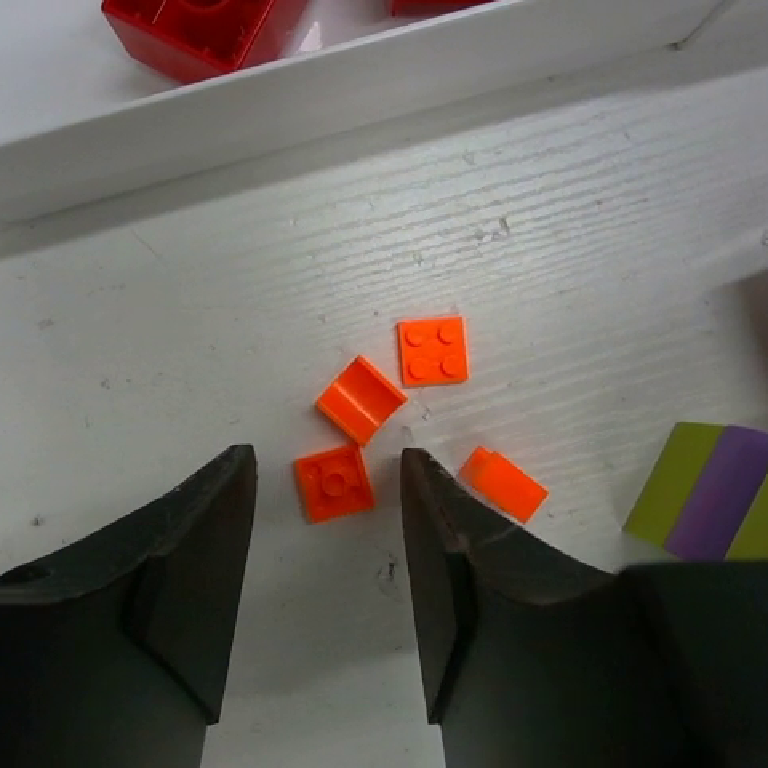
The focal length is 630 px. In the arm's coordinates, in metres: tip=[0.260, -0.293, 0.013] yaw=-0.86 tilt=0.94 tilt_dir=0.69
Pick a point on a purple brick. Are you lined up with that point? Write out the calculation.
Purple brick: pixel (735, 471)
Going straight down, the gripper lands at: (335, 460)
Offset right in the image: about 0.083 m
Offset up in the image: about -0.002 m
Image right, in the arm's axes = (cos(yaw), sin(yaw)) = (cos(-0.86), sin(-0.86)) = (0.652, -0.758)
Image up, in the arm's axes = (-sin(yaw), cos(yaw)) = (0.758, 0.652)
Move = offset right * image right + offset up * image up = 0.083 * (0.652, -0.758) + (-0.002) * (0.758, 0.652) = (0.053, -0.064) m
Goal = tip + move = (0.260, -0.293) + (0.053, -0.064) = (0.313, -0.357) m
Distance to move = sqrt(0.053^2 + (-0.064)^2) = 0.083 m
Lined up (within 0.02 m)? 0.083 >= 0.02, so no
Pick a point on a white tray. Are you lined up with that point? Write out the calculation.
White tray: pixel (13, 104)
Going straight down, the gripper lands at: (335, 460)
Offset right in the image: about -0.078 m
Offset up in the image: about 0.087 m
Image right, in the arm's axes = (cos(yaw), sin(yaw)) = (cos(-0.86), sin(-0.86)) = (0.652, -0.758)
Image up, in the arm's axes = (-sin(yaw), cos(yaw)) = (0.758, 0.652)
Move = offset right * image right + offset up * image up = -0.078 * (0.652, -0.758) + 0.087 * (0.758, 0.652) = (0.015, 0.116) m
Goal = tip + move = (0.260, -0.293) + (0.015, 0.116) = (0.275, -0.177) m
Distance to move = sqrt(0.015^2 + 0.116^2) = 0.117 m
Lined up (within 0.02 m)? 0.117 >= 0.02, so no
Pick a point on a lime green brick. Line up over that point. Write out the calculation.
Lime green brick: pixel (688, 447)
Going straight down, the gripper lands at: (335, 460)
Offset right in the image: about 0.084 m
Offset up in the image: about 0.003 m
Image right, in the arm's axes = (cos(yaw), sin(yaw)) = (cos(-0.86), sin(-0.86)) = (0.652, -0.758)
Image up, in the arm's axes = (-sin(yaw), cos(yaw)) = (0.758, 0.652)
Move = offset right * image right + offset up * image up = 0.084 * (0.652, -0.758) + 0.003 * (0.758, 0.652) = (0.057, -0.062) m
Goal = tip + move = (0.260, -0.293) + (0.057, -0.062) = (0.317, -0.355) m
Distance to move = sqrt(0.057^2 + (-0.062)^2) = 0.084 m
Lined up already (within 0.02 m)? 0.084 >= 0.02, so no
